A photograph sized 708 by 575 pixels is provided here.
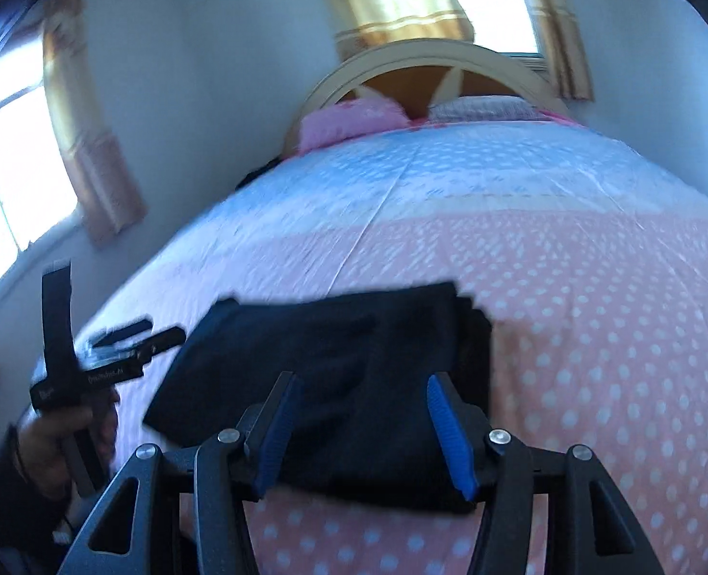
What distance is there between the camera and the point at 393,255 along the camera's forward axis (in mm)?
345

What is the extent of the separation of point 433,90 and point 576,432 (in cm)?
182.0

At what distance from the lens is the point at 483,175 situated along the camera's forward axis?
0.50 m

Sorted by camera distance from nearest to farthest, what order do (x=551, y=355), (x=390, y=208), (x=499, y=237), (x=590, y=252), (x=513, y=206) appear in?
(x=551, y=355) → (x=590, y=252) → (x=499, y=237) → (x=513, y=206) → (x=390, y=208)

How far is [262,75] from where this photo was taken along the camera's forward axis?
162.0cm

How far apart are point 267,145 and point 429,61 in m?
1.28

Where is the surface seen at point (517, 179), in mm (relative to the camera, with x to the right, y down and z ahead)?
(296, -202, 455)

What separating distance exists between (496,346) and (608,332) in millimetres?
92

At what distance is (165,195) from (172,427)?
179.0cm

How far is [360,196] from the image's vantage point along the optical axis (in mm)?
565

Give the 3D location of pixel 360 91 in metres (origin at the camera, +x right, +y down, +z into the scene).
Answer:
(0.030, -1.207, 1.528)

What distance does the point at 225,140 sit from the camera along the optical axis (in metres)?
1.97

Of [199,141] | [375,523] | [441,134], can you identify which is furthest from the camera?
[199,141]

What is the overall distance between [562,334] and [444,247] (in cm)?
18.0

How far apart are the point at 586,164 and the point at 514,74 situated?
1260 millimetres

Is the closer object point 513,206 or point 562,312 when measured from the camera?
point 562,312

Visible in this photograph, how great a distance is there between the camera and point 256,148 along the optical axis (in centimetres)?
198.5

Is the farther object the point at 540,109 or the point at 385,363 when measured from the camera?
the point at 540,109

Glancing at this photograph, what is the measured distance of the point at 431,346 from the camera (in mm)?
170

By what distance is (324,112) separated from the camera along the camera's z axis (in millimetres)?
1372

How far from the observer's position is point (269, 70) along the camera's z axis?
5.205 ft

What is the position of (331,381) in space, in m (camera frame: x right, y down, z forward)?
(-0.014, 0.058, 0.177)

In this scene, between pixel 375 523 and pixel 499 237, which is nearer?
pixel 375 523
